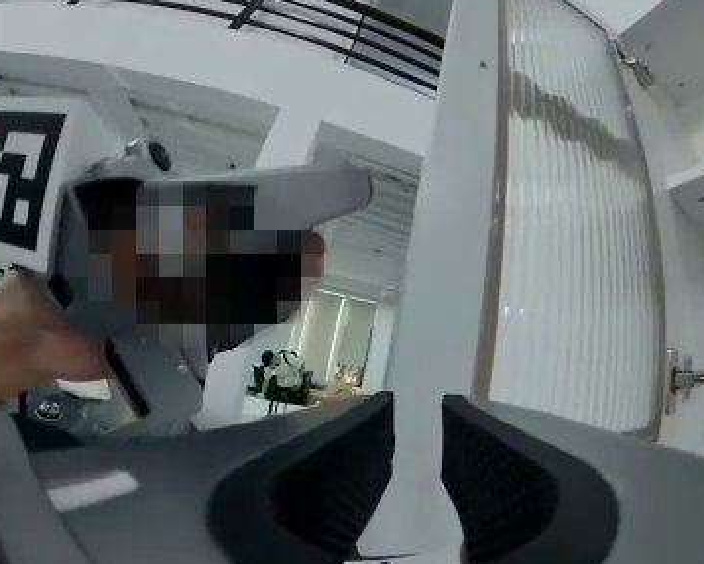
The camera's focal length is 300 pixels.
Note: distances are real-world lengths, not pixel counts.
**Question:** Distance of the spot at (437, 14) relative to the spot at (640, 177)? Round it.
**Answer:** 414 cm

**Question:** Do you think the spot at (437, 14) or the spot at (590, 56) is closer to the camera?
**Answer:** the spot at (590, 56)

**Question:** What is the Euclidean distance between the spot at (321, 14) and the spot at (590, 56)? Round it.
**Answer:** 224 cm

